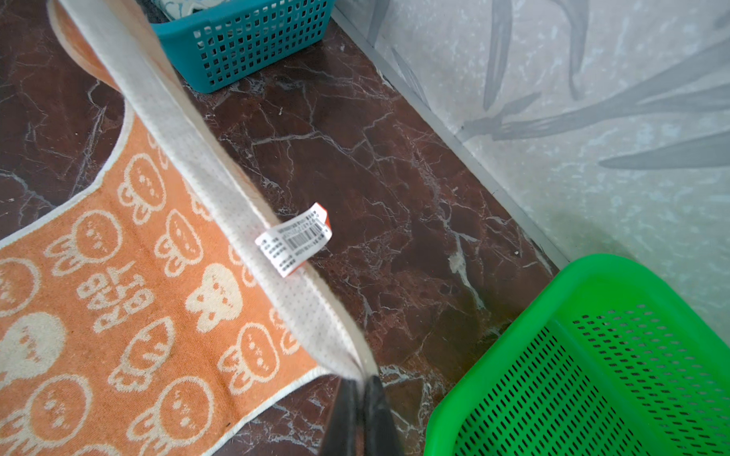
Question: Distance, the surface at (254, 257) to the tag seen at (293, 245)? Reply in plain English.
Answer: They're about 1.5 cm apart.

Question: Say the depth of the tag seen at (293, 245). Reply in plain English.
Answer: Roughly 10.8 cm from the viewpoint.

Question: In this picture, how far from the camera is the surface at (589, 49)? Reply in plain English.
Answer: 25.3 cm or so.

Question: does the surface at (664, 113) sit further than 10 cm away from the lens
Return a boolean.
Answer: true

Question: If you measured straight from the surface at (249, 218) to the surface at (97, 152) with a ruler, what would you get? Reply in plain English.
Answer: Just about 31.3 cm.

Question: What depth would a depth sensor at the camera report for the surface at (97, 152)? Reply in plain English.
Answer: 28.6 cm from the camera.

